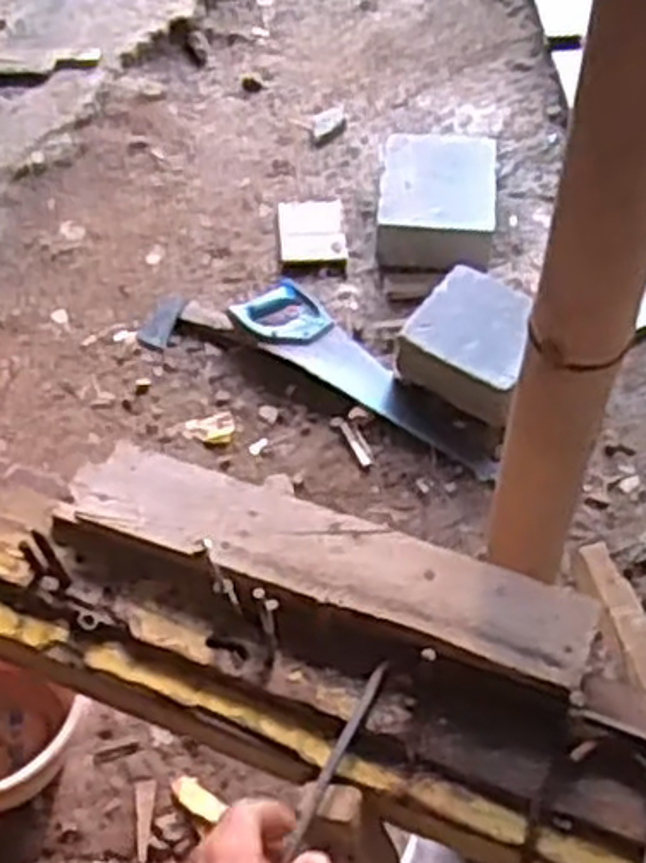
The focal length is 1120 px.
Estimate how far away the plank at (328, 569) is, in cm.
66.3
